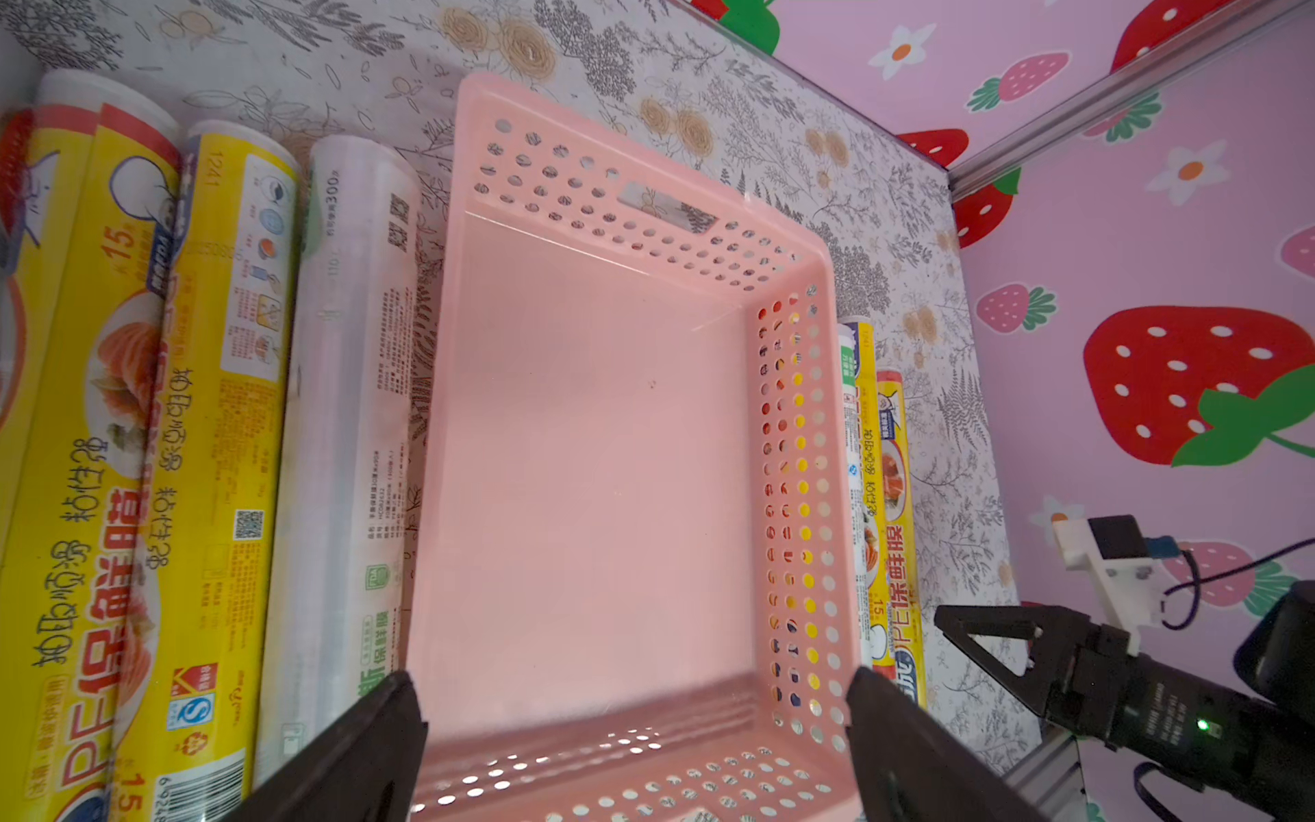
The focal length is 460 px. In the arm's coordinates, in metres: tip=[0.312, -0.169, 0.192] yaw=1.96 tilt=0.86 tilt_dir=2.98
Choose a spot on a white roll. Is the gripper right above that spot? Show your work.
White roll: pixel (335, 583)
Spot straight below the gripper: (470, 599)
Offset right in the picture ≈ -0.060 m
Offset up in the picture ≈ 0.013 m
Picture right, in the arm's axes = (cos(yaw), sin(yaw)) = (cos(1.96), sin(1.96)) = (-0.379, 0.925)
Picture up, in the arm's axes = (-sin(yaw), cos(yaw)) = (-0.925, -0.379)
Move = offset right × picture right + offset up × picture up = -0.060 × (-0.379, 0.925) + 0.013 × (-0.925, -0.379) = (0.011, -0.060) m
New position = tip + move = (0.312, -0.169) + (0.011, -0.060) = (0.323, -0.229) m
Length of the move = √(0.011² + (-0.060)²) = 0.061 m
Lined up (within 0.02 m)? 0.061 ≥ 0.02, so no
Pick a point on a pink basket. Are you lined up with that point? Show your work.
Pink basket: pixel (632, 655)
Spot straight below the gripper: (470, 599)
Offset right in the picture ≈ 0.098 m
Offset up in the picture ≈ -0.037 m
Picture right, in the arm's axes = (cos(yaw), sin(yaw)) = (cos(1.96), sin(1.96)) = (-0.379, 0.925)
Picture up, in the arm's axes = (-sin(yaw), cos(yaw)) = (-0.925, -0.379)
Move = offset right × picture right + offset up × picture up = 0.098 × (-0.379, 0.925) + (-0.037) × (-0.925, -0.379) = (-0.003, 0.105) m
New position = tip + move = (0.312, -0.169) + (-0.003, 0.105) = (0.309, -0.064) m
Length of the move = √((-0.003)² + 0.105²) = 0.105 m
Lined up (within 0.02 m)? 0.105 ≥ 0.02, so no
